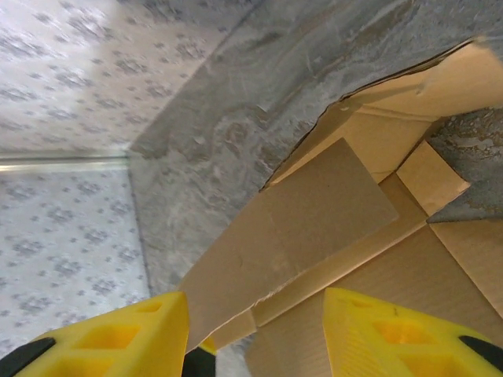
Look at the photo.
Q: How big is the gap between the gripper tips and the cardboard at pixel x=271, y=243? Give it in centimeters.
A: 8
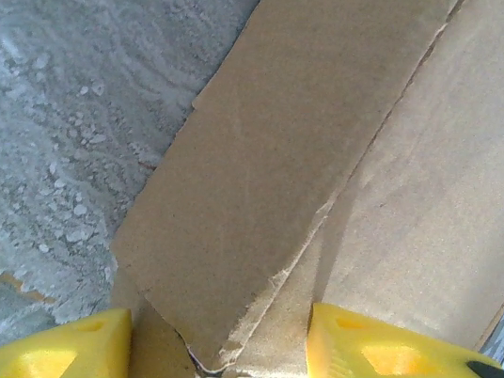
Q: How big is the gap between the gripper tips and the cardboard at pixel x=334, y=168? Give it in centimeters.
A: 5
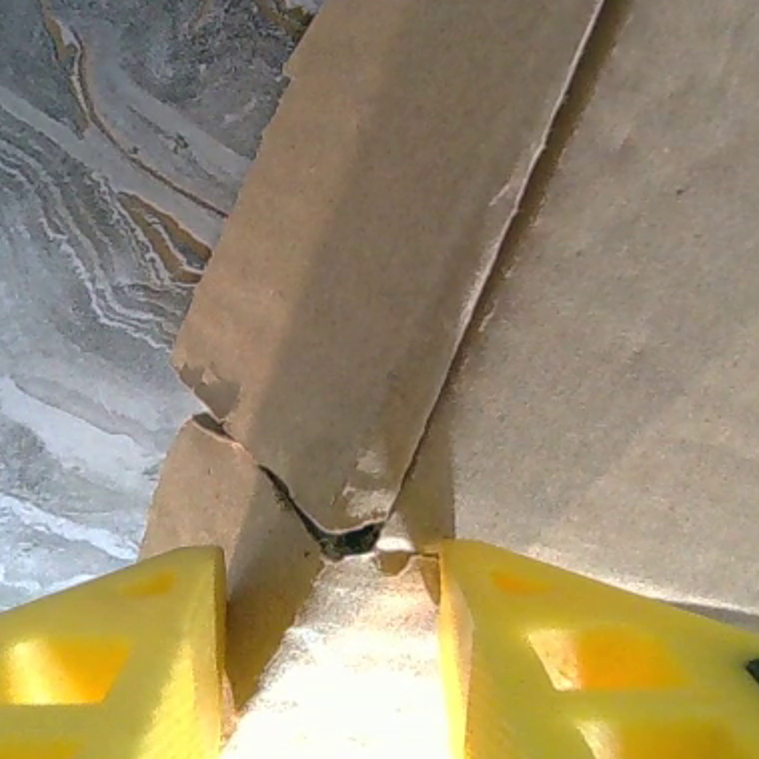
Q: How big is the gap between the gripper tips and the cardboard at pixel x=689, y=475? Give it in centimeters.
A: 7
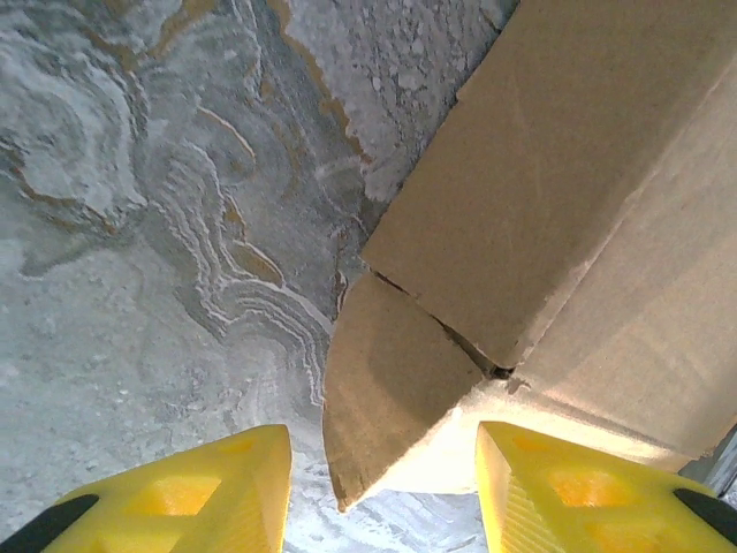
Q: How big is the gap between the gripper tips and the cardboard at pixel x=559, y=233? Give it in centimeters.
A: 6
